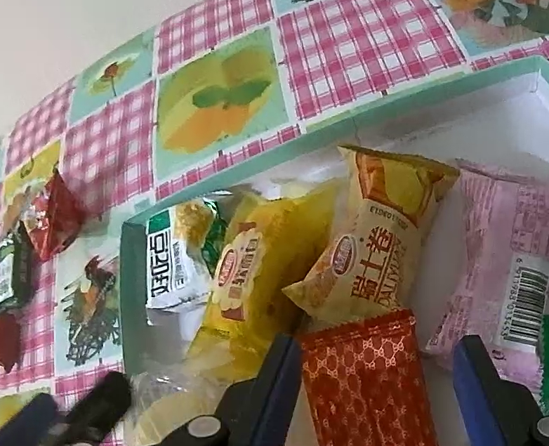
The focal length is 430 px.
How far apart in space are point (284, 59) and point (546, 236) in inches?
9.44

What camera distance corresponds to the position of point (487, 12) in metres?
0.267

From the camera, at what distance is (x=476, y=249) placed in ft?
0.560

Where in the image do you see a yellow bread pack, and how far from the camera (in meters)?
(258, 277), 0.197 meters

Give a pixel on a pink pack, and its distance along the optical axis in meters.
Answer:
(503, 264), 0.161 meters

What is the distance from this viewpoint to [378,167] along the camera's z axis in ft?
0.666

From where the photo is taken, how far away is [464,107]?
233 mm

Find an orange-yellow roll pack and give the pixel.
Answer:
(378, 235)

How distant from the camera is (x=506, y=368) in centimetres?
15.5

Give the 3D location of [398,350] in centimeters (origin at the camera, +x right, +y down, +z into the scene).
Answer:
(5.3, 5.6, 17.8)

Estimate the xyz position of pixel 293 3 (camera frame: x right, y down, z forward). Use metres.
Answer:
(0.009, -0.196, 0.353)

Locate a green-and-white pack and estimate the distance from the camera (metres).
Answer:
(170, 264), 0.255 metres

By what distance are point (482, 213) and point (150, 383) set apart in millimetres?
178

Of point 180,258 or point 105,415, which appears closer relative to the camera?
point 105,415

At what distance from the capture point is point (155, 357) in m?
0.261

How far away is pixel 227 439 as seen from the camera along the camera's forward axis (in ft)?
0.256

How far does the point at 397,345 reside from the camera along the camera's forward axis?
17.9cm

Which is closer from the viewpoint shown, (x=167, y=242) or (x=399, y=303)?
(x=399, y=303)

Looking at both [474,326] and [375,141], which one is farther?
[375,141]

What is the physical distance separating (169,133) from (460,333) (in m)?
0.274

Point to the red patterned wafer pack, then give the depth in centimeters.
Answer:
[383,431], 17.1 centimeters

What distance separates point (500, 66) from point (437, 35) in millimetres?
75
